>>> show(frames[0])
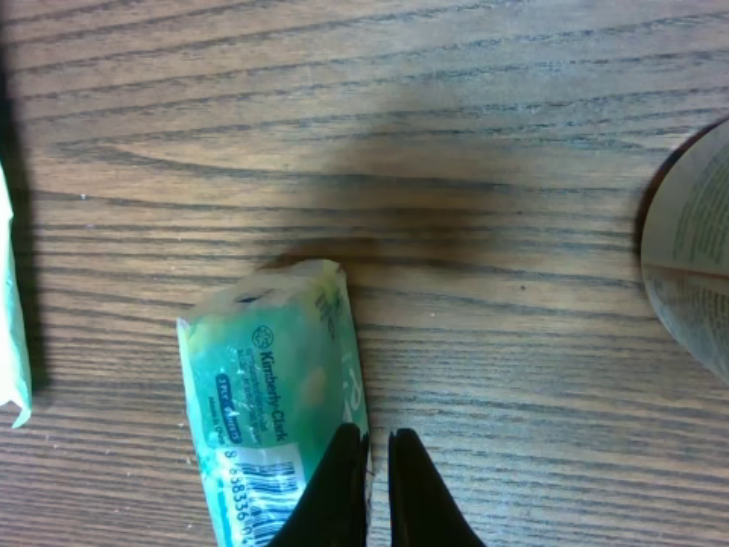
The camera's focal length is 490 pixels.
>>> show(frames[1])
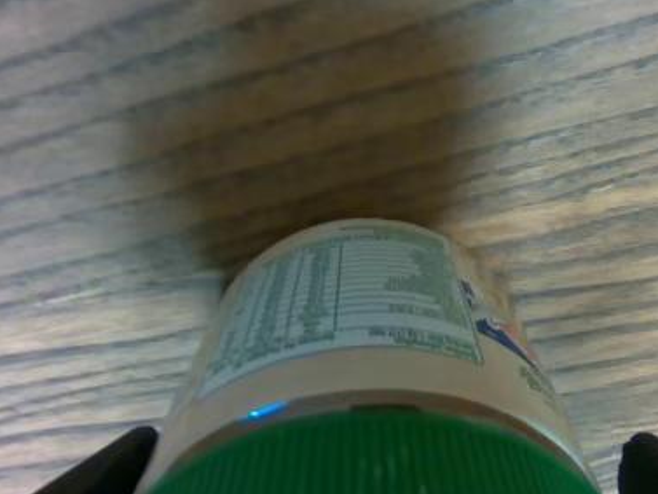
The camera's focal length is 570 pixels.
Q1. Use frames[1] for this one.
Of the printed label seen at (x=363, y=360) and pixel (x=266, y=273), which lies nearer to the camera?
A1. Of the printed label seen at (x=363, y=360) and pixel (x=266, y=273), the lower depth value goes to the printed label seen at (x=363, y=360).

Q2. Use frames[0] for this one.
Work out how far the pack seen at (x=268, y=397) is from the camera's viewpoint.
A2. The pack seen at (x=268, y=397) is at a depth of 9.2 cm.

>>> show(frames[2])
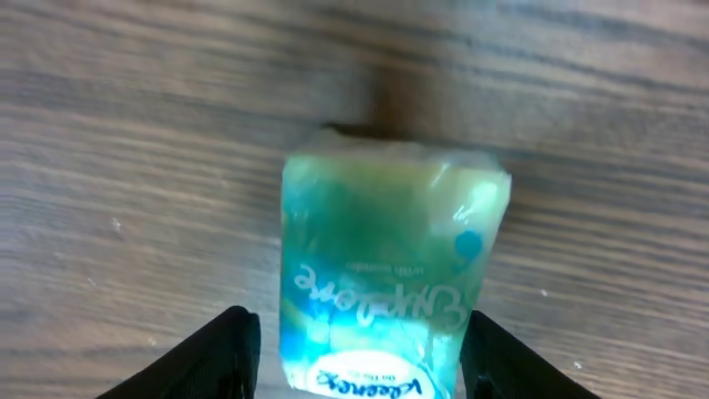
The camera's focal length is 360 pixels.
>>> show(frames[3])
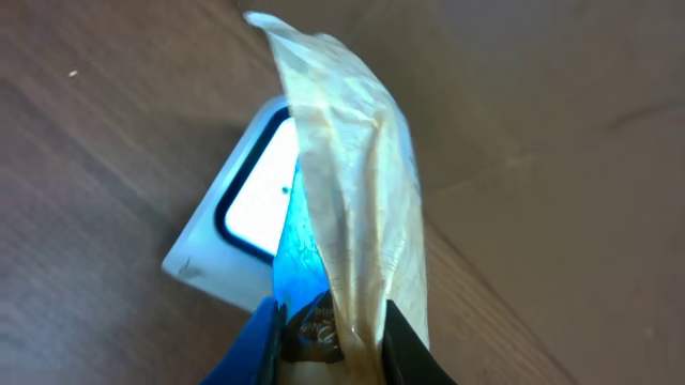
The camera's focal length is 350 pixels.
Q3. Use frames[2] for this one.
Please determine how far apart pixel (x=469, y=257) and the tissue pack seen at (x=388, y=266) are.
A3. Between pixel (x=469, y=257) and the tissue pack seen at (x=388, y=266), the distance is 1.8 cm.

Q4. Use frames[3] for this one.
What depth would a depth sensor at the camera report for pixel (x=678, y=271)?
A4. The distance between the camera and pixel (x=678, y=271) comes out to 23.1 cm.

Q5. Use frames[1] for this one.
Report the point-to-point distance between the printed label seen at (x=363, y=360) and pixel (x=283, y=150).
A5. Pixel (x=283, y=150) lies at a distance from the printed label seen at (x=363, y=360) of about 5.5 cm.

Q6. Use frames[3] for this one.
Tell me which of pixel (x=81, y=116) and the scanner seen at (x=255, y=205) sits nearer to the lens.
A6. Of the two, pixel (x=81, y=116) and the scanner seen at (x=255, y=205), the one nearest the camera is the scanner seen at (x=255, y=205).

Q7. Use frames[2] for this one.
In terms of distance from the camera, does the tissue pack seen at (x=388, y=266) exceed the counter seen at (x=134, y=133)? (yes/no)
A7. no

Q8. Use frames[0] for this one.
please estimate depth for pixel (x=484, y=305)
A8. Pixel (x=484, y=305) sits 13.5 cm from the camera.

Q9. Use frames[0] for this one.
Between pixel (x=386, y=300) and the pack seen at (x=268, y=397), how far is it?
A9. A string stretched from the pack seen at (x=268, y=397) to pixel (x=386, y=300) would measure 5.5 cm.

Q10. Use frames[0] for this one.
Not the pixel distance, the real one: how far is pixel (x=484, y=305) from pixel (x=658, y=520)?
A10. The actual distance between pixel (x=484, y=305) and pixel (x=658, y=520) is close to 8.3 cm.

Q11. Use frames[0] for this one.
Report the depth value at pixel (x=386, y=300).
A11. The range from the camera to pixel (x=386, y=300) is 13.9 cm.

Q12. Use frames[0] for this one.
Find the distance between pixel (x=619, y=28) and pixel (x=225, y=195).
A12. Taking depth into account, pixel (x=619, y=28) and pixel (x=225, y=195) are 11.1 cm apart.

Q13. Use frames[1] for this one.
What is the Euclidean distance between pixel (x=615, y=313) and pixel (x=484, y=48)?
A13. Taking depth into account, pixel (x=615, y=313) and pixel (x=484, y=48) are 6.9 cm apart.

